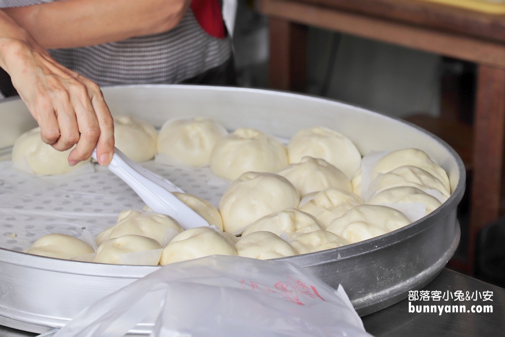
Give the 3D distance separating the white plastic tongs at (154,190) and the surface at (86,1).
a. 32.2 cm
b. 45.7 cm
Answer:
a
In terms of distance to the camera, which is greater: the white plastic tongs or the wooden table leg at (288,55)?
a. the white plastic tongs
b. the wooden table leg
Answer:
b
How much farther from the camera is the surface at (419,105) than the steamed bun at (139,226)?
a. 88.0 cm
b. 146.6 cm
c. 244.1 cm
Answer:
b
